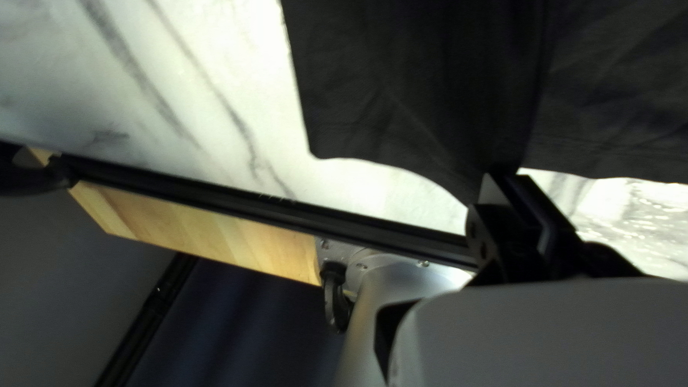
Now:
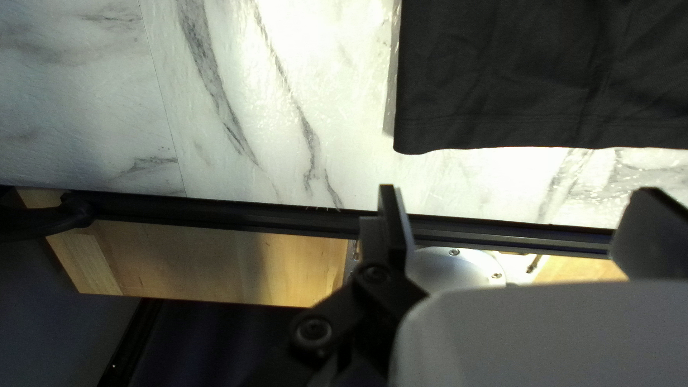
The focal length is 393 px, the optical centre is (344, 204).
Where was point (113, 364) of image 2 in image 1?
[158, 288]
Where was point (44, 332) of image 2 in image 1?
[81, 260]
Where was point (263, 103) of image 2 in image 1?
[183, 87]
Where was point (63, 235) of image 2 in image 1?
[74, 185]
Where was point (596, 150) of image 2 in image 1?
[597, 179]
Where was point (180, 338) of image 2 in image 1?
[216, 274]
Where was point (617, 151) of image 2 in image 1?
[631, 182]
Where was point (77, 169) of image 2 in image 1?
[54, 135]
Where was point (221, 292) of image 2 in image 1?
[214, 253]
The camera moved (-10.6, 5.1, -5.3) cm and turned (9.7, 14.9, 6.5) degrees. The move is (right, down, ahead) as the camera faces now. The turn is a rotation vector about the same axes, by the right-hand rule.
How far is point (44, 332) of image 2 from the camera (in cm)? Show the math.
Match in image 1: (81, 260)
Lens distortion: small
Corrected for the turn = (81, 260) rotated by (-9.7, -14.9, -6.5) degrees = (-109, 402)
Shift in x = -109 − 44 = -153 px
Pixels from centre = -109 − 344 = -453 px
Depth = (focal length × move right − pixels from centre × move ahead) ÷ shift = (393 × (-10.6) − (-453) × (-5.3)) ÷ (-153) = (-4165.8 − 2400.9) ÷ (-153) = -6566.7 ÷ (-153) = 42.9 cm
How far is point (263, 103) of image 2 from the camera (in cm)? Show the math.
Match in image 1: (183, 87)
Lens distortion: small
Corrected for the turn = (183, 87) rotated by (-9.7, -14.9, -6.5) degrees = (44, 171)
Shift in x = 44 − 263 = -219 px
Pixels from centre = 44 − 344 = -300 px
Depth = (focal length × move right − pixels from centre × move ahead) ÷ shift = (393 × (-10.6) − (-300) × (-5.3)) ÷ (-219) = (-4165.8 − 1590) ÷ (-219) = -5755.8 ÷ (-219) = 26.3 cm
